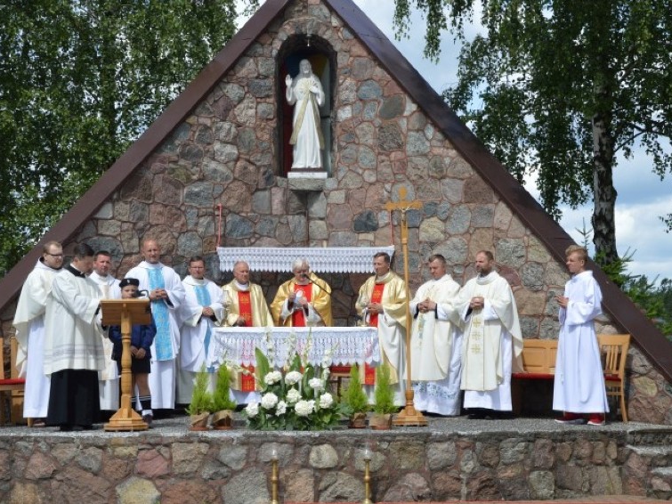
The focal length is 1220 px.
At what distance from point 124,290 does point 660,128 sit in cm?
1169

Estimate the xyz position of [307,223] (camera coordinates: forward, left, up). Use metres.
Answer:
(15.61, 0.36, 0.37)

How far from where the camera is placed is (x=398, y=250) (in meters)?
15.0

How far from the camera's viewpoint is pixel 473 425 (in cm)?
1209

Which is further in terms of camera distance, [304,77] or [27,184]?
[27,184]

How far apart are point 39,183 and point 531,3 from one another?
10.6 m

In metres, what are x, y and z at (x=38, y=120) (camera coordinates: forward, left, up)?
(20.34, 4.93, 2.18)

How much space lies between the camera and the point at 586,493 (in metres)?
11.4

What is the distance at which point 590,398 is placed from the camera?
39.8 feet

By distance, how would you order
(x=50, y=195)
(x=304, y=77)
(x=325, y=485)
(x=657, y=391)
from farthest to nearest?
1. (x=50, y=195)
2. (x=304, y=77)
3. (x=657, y=391)
4. (x=325, y=485)

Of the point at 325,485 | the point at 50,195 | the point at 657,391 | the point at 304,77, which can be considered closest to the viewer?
the point at 325,485

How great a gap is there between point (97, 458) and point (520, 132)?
1194 centimetres

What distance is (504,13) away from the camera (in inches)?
568

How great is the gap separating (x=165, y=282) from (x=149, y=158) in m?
1.81

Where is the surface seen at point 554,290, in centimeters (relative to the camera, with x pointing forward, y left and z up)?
(1401, -250, -44)

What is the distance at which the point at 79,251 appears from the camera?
11833 millimetres

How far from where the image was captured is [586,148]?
2116cm

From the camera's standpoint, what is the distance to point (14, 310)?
13.3 metres

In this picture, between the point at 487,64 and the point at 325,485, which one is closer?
the point at 325,485

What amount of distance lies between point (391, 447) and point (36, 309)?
3897mm

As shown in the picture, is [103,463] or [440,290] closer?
[103,463]

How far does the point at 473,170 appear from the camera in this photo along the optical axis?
14670 mm

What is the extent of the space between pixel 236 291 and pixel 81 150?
20.8 feet
